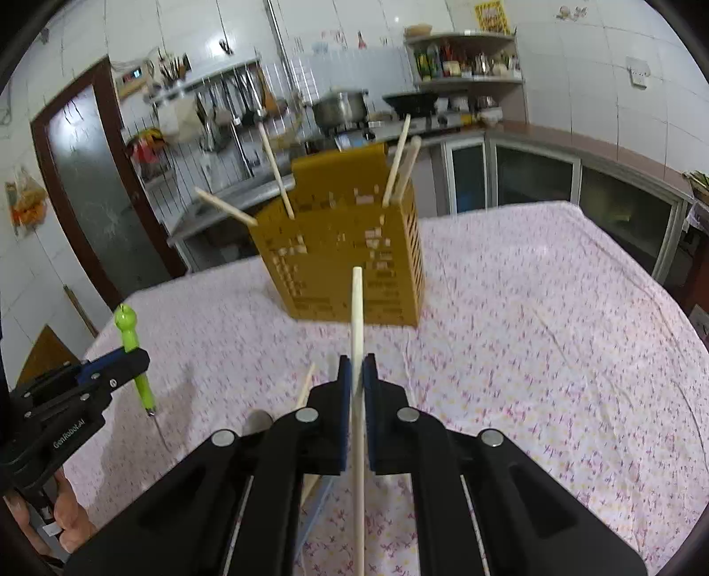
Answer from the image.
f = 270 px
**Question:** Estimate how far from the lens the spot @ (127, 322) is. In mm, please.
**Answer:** approx. 140 mm

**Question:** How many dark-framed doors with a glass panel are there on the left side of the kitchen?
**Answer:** Just one

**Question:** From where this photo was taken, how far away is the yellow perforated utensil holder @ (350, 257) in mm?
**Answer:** approx. 233 mm

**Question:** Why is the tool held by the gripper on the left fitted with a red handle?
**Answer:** The handle of that tool is actually bright green, not red.

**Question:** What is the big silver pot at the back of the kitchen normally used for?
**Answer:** It is normally used for cooking food such as soups or stews on a stove.

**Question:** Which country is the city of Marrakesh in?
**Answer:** Morocco

